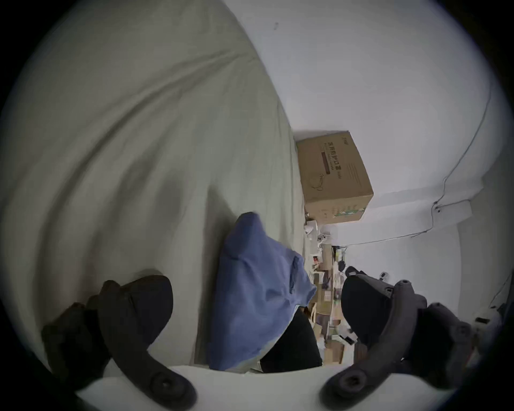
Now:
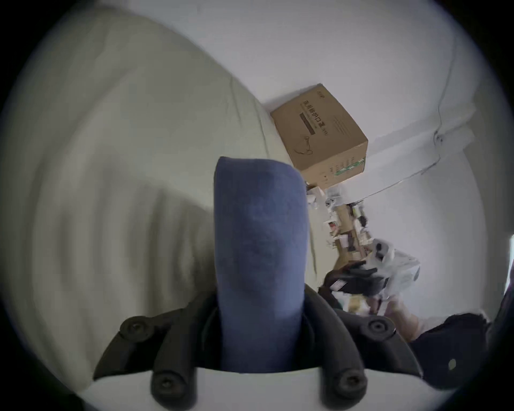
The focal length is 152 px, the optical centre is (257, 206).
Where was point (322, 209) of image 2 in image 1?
[313, 242]
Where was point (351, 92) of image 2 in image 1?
[371, 147]
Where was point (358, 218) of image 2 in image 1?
[338, 262]
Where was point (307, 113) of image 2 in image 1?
[328, 154]
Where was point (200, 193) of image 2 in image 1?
[258, 188]
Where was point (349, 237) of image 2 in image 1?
[325, 275]
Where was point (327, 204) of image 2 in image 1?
[318, 239]
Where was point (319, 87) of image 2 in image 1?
[346, 134]
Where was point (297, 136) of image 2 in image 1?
[313, 170]
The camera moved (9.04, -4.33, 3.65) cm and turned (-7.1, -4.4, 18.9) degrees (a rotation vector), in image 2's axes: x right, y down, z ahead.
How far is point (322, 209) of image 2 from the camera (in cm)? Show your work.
In image 1: (313, 242)
Lens distortion: small
Without the rotation = (313, 242) rotated by (7.1, 4.4, -18.9) degrees = (331, 202)
Disparity in x = 331 − 322 = 9 px, too small to triangulate
Depth ≈ 108.7 cm
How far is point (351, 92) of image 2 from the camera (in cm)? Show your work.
In image 1: (371, 147)
Lens distortion: too large to triangulate
Depth ≈ 93.1 cm
